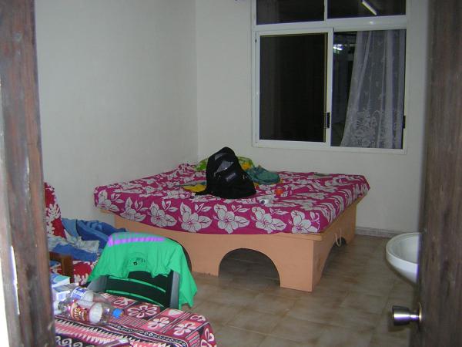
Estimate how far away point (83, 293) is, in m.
1.71
